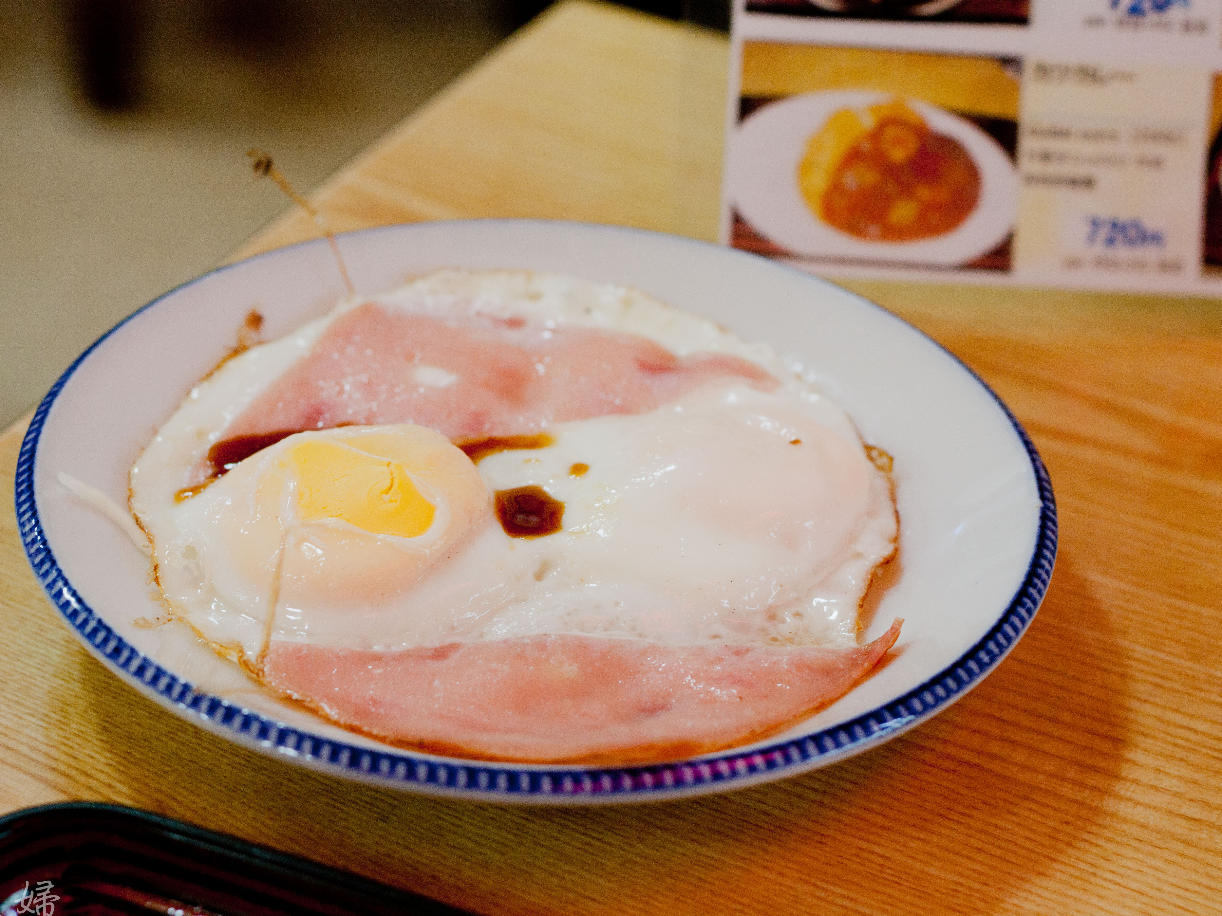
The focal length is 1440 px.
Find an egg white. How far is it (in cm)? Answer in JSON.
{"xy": [622, 533], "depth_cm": 31.5}
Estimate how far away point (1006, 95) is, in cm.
41.5
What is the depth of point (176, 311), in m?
0.359
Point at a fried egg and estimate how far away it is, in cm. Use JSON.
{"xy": [521, 529], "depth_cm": 31.8}
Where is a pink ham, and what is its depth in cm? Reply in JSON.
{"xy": [572, 692], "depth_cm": 28.3}
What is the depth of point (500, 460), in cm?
34.0
